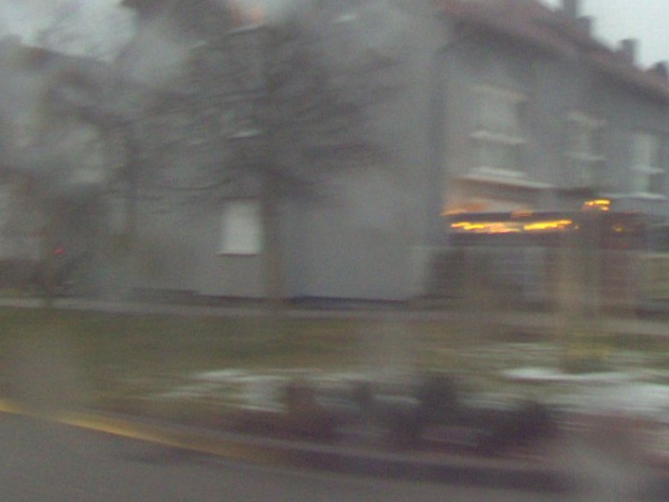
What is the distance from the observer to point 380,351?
1203 centimetres

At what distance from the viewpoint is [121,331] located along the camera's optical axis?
53.8ft

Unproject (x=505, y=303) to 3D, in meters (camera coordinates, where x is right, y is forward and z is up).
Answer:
(3.47, 18.73, -1.03)

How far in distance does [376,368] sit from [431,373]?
747 millimetres

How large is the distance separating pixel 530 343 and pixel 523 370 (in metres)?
2.85

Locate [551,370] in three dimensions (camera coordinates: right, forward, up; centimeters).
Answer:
(225, 954, -120)

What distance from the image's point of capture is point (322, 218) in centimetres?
2374

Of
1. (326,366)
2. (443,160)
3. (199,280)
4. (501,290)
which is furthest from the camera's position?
(199,280)

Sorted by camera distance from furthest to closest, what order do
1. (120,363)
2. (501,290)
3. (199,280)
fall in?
(199,280), (501,290), (120,363)

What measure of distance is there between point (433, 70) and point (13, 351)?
11.4m

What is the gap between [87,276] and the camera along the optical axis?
32.4 meters

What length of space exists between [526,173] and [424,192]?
12.2 ft

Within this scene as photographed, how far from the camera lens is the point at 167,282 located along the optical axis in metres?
27.7

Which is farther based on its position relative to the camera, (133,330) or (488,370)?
(133,330)

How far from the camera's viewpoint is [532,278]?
18.5m

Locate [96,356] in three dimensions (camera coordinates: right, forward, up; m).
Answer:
(-3.07, 12.91, -1.33)

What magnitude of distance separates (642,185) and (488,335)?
1780cm

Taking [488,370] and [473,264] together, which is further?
[473,264]

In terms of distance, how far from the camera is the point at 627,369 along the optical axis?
939 centimetres

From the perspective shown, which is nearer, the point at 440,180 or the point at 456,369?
the point at 456,369

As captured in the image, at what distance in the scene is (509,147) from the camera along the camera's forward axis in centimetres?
2364

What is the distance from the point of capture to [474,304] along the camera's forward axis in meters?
19.4

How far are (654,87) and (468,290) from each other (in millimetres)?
12743
